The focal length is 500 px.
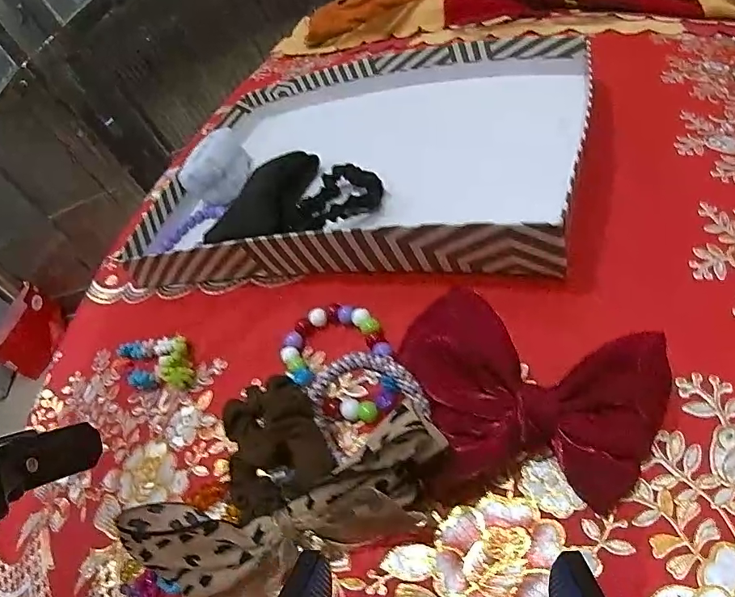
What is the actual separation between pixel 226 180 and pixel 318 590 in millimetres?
348

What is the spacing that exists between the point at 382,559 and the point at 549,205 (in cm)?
20.1

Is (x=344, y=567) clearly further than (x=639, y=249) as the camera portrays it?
No

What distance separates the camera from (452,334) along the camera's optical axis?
193 mm

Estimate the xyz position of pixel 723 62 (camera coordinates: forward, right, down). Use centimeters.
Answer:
(31.9, 28.5, -23.3)

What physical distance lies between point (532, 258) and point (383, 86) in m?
0.274

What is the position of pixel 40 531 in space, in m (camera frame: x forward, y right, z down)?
(0.280, -0.248, 0.146)

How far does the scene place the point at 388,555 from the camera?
17.8 cm

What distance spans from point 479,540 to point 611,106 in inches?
12.12

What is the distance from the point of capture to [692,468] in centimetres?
15.1

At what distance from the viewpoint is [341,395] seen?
237 millimetres

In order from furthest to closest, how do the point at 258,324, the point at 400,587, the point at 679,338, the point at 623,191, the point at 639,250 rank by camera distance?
1. the point at 258,324
2. the point at 623,191
3. the point at 639,250
4. the point at 679,338
5. the point at 400,587

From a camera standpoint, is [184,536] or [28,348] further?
[28,348]

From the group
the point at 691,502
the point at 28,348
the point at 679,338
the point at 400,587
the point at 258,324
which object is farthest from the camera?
the point at 28,348

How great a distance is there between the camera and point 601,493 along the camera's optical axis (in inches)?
6.10

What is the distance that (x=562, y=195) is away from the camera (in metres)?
0.262

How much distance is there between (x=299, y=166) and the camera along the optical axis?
359 mm

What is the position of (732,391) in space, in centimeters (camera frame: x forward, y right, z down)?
(16.3, 14.9, 2.9)

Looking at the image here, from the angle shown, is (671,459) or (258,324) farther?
(258,324)

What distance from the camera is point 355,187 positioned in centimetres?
33.8

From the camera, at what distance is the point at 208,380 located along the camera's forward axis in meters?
0.284

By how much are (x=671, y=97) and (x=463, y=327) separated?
0.895ft

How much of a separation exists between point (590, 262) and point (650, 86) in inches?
8.04
